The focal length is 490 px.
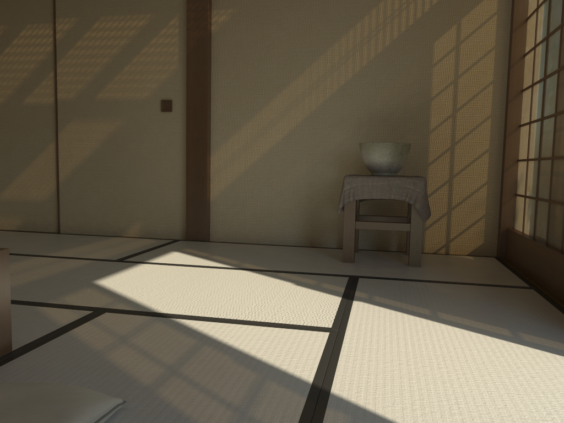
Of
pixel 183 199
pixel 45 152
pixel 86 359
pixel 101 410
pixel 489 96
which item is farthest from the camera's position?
pixel 45 152

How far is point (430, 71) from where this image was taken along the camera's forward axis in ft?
12.2

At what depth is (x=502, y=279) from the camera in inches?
114

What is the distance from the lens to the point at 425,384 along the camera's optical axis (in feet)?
4.78

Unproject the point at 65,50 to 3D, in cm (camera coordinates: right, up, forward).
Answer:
(-192, 143, 435)

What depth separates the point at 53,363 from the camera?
1550 millimetres

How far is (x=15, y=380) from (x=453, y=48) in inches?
138

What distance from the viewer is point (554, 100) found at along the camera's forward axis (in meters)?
2.85

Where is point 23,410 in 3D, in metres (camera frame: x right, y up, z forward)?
(-0.58, -0.44, 1.09)

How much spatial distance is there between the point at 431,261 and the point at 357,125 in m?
1.21

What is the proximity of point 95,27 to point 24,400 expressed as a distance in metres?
3.88

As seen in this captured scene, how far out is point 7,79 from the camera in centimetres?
452

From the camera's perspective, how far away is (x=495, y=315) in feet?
7.12

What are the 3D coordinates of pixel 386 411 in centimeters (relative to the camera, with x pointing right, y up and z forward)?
(28, -53, 129)

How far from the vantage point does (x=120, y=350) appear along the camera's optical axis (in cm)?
167

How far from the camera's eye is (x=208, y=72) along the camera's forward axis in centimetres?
402

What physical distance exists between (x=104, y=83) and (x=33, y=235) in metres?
1.47

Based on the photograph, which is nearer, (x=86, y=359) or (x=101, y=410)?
(x=101, y=410)

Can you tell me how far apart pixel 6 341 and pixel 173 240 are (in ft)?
8.32

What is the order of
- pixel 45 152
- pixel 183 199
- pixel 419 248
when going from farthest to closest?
pixel 45 152, pixel 183 199, pixel 419 248

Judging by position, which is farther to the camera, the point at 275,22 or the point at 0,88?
the point at 0,88

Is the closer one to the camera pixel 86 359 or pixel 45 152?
pixel 86 359

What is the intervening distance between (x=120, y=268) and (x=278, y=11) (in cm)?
236
